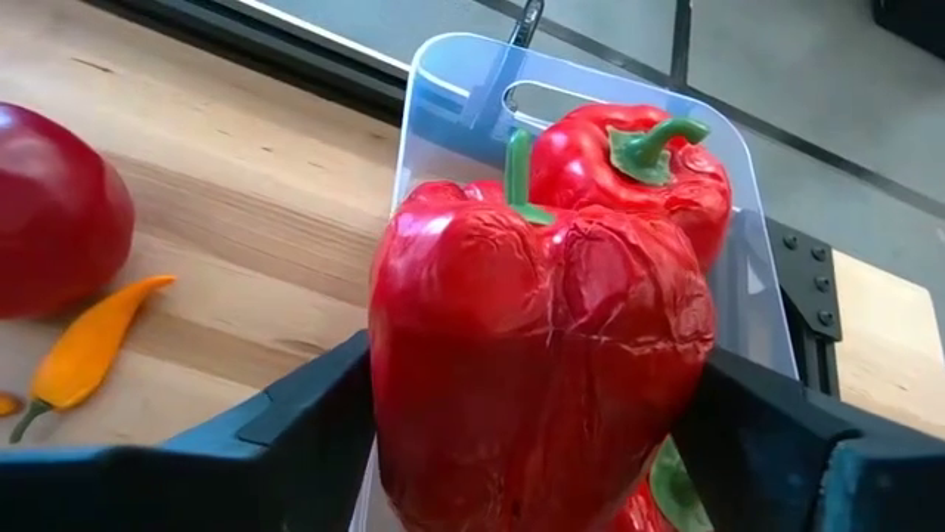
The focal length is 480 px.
**How far are the gripper fingertips from the green stem located at (40, 407)?**
163 millimetres.

**Is 20 millimetres more than the distance from the fingertips to the red pepper located at (542, 316)?**
No.

**Looking at the image, how far left or right of the fingertips is the red tomato located at (67, 209)?**
Left: 134 millimetres.

**Along the approach axis only, how far from the fingertips to the red tomato located at (67, 209)?**
43 millimetres.

